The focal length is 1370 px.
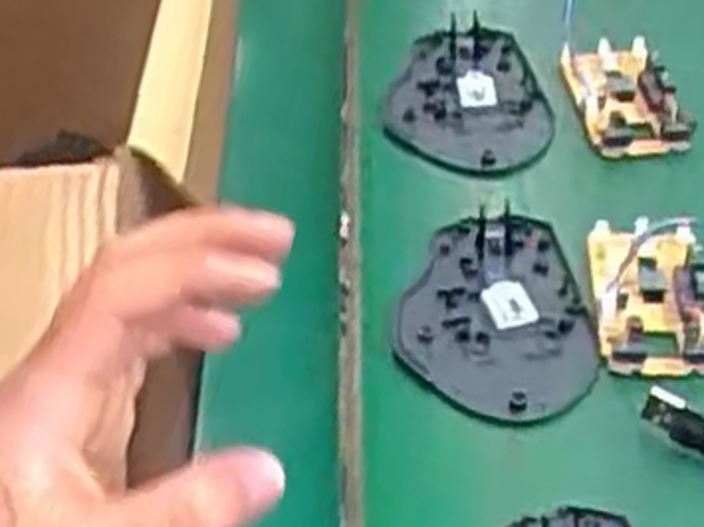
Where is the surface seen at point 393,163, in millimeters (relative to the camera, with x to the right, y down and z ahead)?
(19, -45, 623)

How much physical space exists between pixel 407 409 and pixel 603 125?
0.653 ft

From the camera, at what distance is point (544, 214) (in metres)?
0.57

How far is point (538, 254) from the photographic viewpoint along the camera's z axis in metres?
0.55

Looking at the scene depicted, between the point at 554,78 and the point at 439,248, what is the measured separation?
0.13 meters

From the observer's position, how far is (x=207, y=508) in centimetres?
37.0

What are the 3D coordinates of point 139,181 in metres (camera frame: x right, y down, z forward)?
(-0.095, -0.037, 0.634)

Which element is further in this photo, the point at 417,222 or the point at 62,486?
the point at 417,222

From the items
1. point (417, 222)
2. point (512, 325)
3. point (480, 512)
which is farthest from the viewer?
point (417, 222)

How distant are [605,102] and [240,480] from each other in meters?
0.33

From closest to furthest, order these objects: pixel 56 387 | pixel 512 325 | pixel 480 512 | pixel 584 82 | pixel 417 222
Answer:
1. pixel 56 387
2. pixel 480 512
3. pixel 512 325
4. pixel 417 222
5. pixel 584 82

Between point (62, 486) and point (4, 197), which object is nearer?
point (62, 486)

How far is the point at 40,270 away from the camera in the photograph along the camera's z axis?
0.63 m

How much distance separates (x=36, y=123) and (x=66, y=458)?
70.8 cm

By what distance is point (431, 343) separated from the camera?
20.65 inches

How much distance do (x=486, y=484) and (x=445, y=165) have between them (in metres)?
0.20

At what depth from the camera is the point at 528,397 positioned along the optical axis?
49.3cm

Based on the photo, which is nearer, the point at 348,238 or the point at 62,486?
the point at 62,486

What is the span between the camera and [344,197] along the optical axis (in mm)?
608

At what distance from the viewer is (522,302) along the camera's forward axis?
532mm

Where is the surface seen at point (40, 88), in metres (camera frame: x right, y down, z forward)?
(-0.226, -0.128, 1.044)

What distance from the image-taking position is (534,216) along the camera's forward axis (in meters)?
0.57

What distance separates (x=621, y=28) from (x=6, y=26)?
50.2cm
